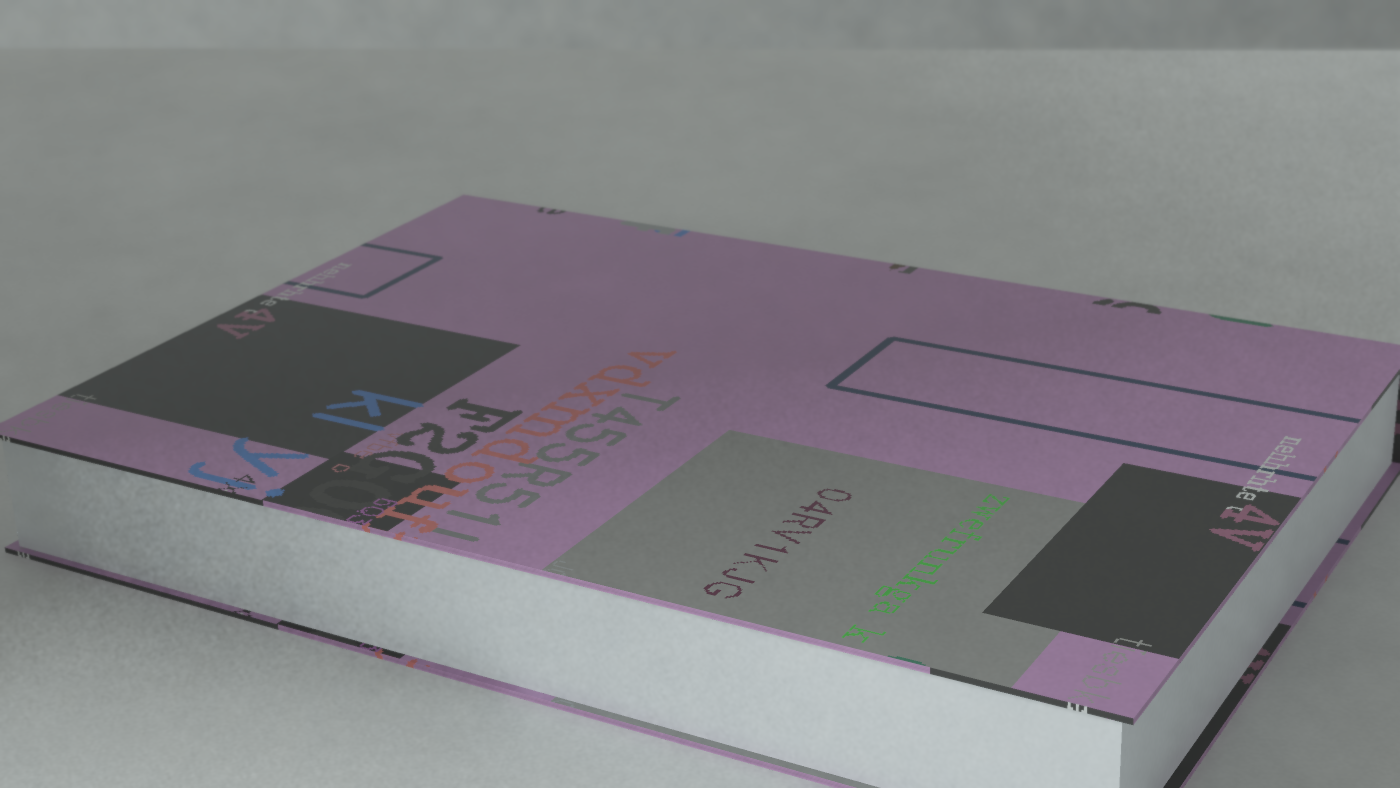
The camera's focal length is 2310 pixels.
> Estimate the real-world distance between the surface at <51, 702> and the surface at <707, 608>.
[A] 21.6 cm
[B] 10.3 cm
B
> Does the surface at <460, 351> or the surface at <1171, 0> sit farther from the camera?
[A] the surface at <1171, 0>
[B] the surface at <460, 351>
A
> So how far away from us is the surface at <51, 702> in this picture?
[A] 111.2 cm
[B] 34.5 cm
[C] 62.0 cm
B
